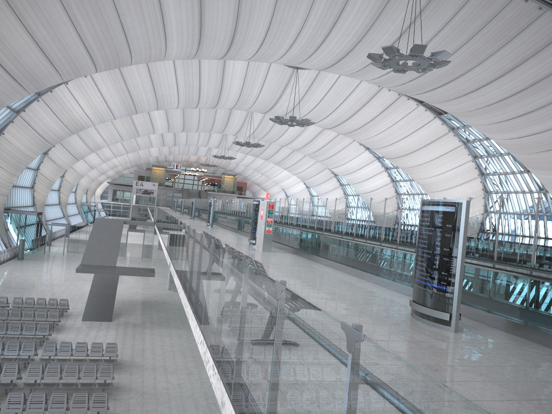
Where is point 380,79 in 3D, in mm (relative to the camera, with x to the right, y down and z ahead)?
(7638, -9288, 34826)

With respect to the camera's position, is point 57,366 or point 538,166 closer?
point 57,366

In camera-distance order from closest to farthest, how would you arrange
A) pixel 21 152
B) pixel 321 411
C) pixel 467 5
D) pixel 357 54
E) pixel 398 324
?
1. pixel 321 411
2. pixel 398 324
3. pixel 467 5
4. pixel 357 54
5. pixel 21 152

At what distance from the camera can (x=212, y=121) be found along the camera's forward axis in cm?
6295

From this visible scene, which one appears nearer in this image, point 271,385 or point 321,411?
point 321,411

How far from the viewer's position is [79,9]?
2322 cm

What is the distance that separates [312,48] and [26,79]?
16764mm

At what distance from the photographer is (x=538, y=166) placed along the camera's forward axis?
3839cm

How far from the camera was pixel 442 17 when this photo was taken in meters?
27.1

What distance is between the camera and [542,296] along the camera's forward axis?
6714mm

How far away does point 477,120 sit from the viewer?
3706cm

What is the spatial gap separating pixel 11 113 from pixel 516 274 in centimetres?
4033

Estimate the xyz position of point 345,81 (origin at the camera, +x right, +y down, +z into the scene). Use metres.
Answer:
(6.35, -11.54, 43.84)

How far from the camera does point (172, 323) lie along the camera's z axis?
25353mm

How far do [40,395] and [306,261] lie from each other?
8.37 m

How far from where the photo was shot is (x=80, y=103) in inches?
1616

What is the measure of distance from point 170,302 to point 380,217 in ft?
65.0

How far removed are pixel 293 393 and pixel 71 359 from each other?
17.6m

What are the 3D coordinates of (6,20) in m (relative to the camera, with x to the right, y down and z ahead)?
(-12.55, -8.68, 22.29)

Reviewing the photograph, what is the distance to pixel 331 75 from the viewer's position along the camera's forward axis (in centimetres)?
4327

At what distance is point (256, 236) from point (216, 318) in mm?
13502

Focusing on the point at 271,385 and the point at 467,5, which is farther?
the point at 467,5

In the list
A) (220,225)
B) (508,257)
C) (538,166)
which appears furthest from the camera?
(538,166)
